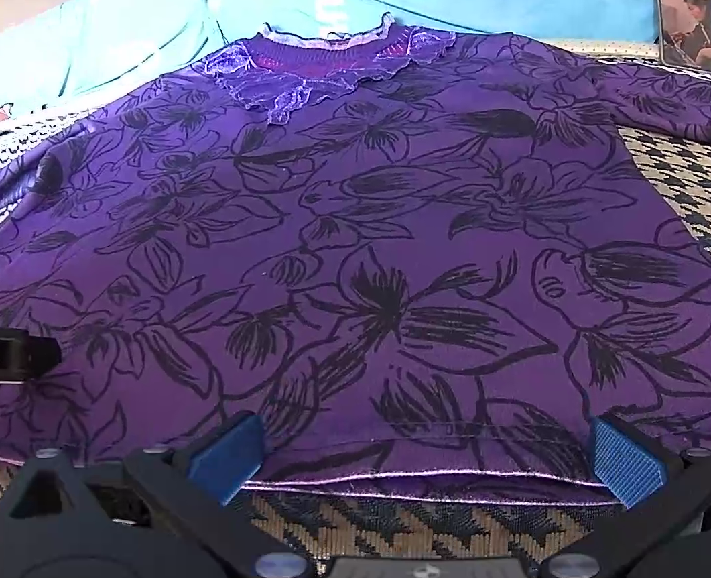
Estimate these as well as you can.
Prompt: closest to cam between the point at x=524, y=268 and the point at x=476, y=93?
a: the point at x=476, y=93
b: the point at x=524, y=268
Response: b

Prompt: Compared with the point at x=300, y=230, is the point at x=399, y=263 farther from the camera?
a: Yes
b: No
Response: b

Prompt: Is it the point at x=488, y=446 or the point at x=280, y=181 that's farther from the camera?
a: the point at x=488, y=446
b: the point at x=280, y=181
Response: b

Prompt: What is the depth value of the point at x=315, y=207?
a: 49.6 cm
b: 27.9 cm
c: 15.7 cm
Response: b

